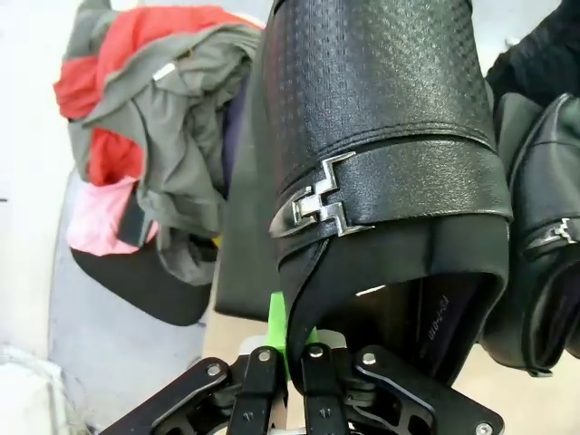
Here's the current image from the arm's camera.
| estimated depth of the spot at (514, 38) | 51.2 inches |
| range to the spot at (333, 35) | 3.5 inches |
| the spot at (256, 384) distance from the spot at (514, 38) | 80.0 inches |
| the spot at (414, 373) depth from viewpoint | 3.5 inches |
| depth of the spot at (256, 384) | 3.5 inches |
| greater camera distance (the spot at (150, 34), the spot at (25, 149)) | the spot at (25, 149) |
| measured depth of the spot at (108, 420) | 45.8 inches |
